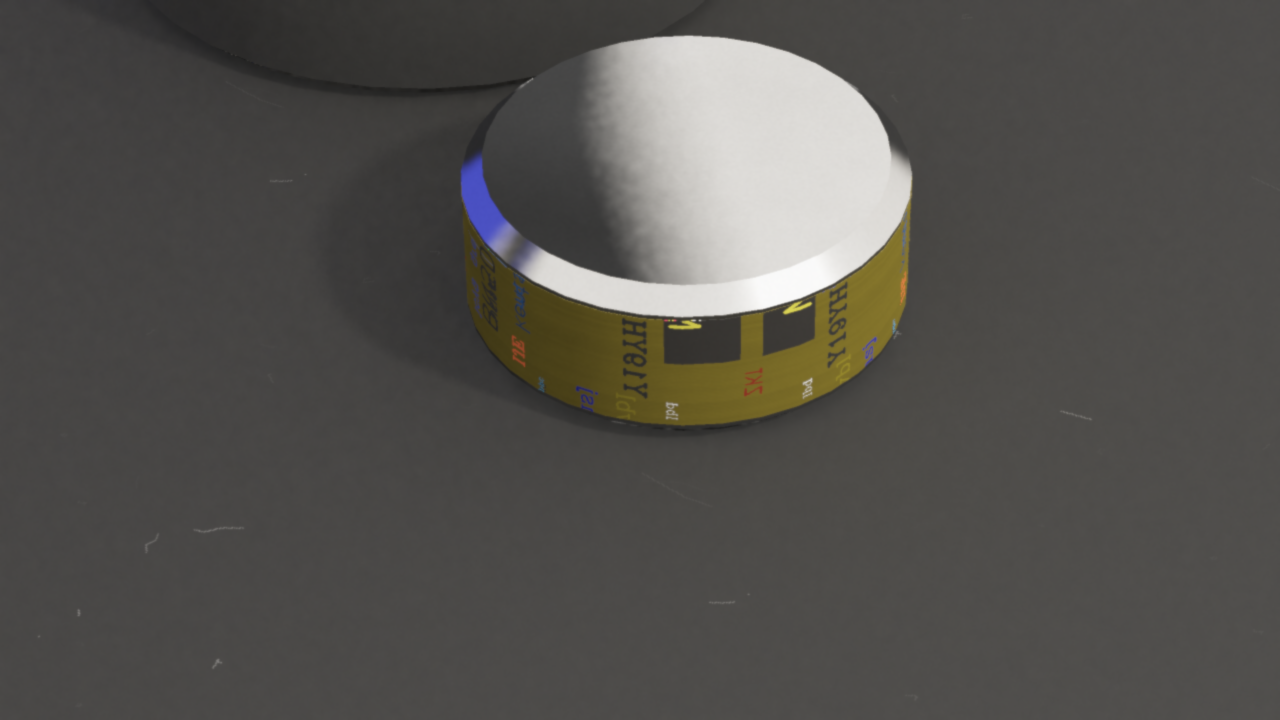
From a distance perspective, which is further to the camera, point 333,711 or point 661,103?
point 661,103

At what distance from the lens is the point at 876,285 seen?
0.68m

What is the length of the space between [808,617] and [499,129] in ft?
0.38

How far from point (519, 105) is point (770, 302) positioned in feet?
0.24

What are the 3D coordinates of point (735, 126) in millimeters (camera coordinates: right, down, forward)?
(18, -44, 698)

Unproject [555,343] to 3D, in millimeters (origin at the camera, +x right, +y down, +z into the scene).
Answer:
(-16, -3, 676)

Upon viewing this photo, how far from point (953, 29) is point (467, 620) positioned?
0.663ft

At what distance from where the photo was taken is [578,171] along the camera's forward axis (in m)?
0.69

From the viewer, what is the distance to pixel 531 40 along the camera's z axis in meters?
0.76

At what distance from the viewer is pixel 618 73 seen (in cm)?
71.2

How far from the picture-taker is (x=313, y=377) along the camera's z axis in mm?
698

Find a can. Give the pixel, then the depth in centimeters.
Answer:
(686, 232), 67.4 centimeters

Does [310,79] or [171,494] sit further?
[310,79]

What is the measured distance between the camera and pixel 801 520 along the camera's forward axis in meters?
0.67

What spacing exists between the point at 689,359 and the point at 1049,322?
80 millimetres

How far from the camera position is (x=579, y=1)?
0.76 m

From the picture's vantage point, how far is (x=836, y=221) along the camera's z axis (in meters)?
0.68

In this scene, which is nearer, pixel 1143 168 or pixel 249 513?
pixel 249 513
